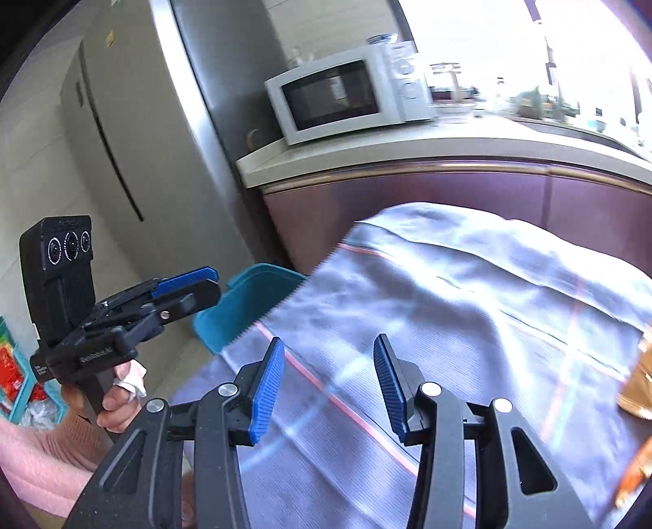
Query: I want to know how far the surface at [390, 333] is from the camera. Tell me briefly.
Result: 21.0 centimeters.
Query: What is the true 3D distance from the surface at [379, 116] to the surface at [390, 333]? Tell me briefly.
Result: ~60.9 centimeters
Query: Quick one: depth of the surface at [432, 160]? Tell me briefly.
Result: Close to 44.1 centimeters.
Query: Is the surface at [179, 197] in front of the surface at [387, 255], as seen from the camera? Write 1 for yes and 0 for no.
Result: 0
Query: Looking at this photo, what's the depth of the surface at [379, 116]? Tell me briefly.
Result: The camera is 56.0 centimeters from the surface at [379, 116].
